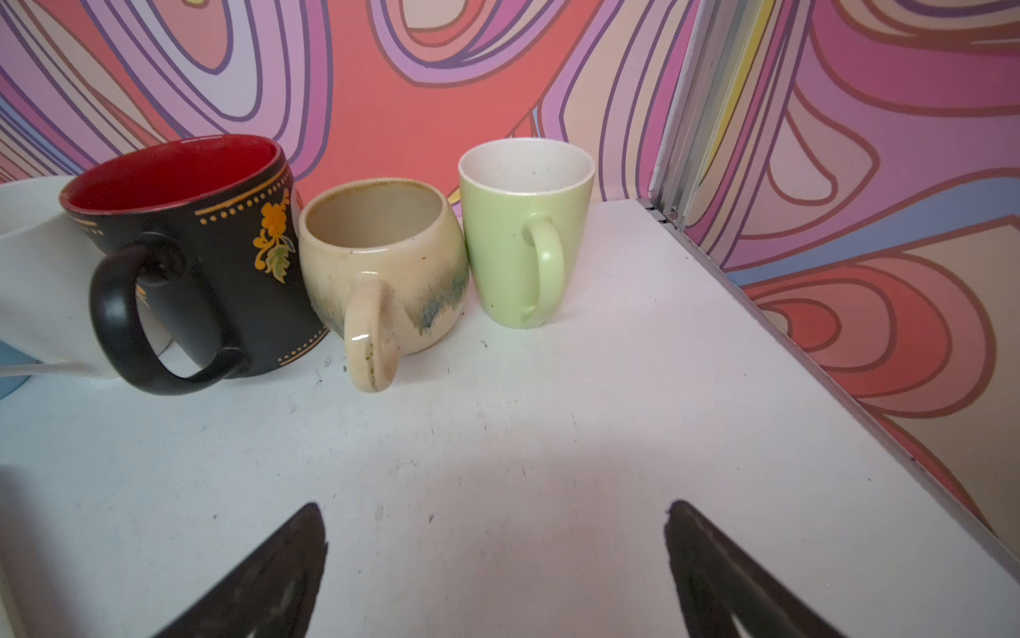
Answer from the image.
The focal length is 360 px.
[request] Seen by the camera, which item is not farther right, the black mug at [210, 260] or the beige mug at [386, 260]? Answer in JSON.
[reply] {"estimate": "the black mug"}
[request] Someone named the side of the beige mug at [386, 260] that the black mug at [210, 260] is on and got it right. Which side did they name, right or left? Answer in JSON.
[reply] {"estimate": "left"}
